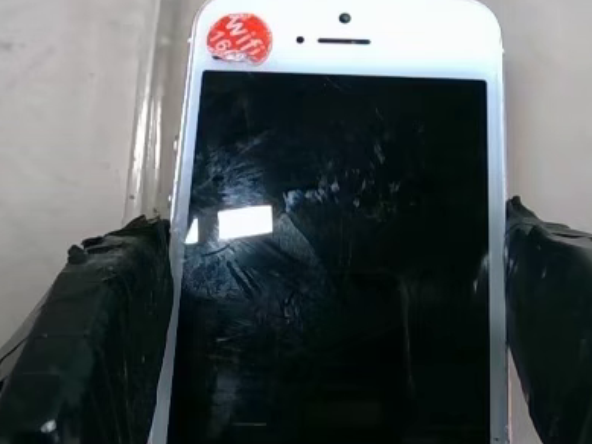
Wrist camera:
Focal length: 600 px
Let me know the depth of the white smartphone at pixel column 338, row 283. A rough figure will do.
10 cm
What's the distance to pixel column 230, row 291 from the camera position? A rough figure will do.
10 cm
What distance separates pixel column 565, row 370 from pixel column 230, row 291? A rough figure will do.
5 cm
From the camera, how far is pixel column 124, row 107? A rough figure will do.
10 cm
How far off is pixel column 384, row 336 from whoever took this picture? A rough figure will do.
9 cm
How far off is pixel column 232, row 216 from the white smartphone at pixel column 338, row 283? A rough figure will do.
2 cm
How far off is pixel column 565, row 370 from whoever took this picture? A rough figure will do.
8 cm
